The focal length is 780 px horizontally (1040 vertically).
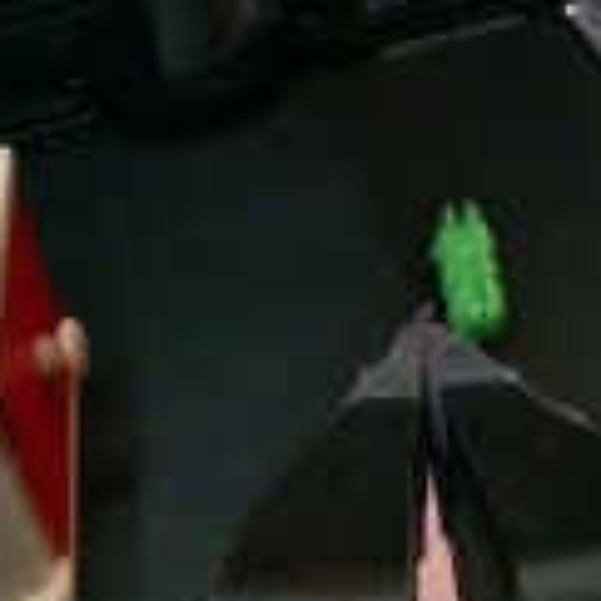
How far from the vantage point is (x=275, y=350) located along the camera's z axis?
0.453 meters

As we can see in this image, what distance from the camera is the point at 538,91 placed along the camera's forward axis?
0.564 meters

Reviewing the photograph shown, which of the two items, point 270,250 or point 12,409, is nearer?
point 12,409

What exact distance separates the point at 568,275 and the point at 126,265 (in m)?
0.279

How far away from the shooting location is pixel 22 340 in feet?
1.233

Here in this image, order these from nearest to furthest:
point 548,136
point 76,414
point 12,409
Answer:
point 12,409 → point 76,414 → point 548,136

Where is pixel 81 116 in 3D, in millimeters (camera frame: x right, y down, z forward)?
(-170, -109, 635)

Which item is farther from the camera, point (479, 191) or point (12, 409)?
point (479, 191)

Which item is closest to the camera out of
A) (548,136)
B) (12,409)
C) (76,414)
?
(12,409)

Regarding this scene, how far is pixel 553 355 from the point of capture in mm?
411

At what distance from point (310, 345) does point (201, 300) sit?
0.079 m

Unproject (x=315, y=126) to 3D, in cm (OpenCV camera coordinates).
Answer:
(1.2, -9.8, 58.4)

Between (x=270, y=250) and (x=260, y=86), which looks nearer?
(x=270, y=250)

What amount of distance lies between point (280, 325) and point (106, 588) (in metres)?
0.144

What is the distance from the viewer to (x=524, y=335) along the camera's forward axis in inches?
16.72

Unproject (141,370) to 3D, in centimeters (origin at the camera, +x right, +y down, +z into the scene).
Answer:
(-8.9, 2.9, 46.2)

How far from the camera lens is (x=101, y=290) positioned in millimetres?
510

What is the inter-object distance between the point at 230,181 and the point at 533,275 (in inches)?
8.73

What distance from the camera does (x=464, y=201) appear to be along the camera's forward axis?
502mm

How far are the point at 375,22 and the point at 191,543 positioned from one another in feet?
1.245

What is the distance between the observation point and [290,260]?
49.6 centimetres

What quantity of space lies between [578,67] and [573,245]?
167 mm

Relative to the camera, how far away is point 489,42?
2.022 feet
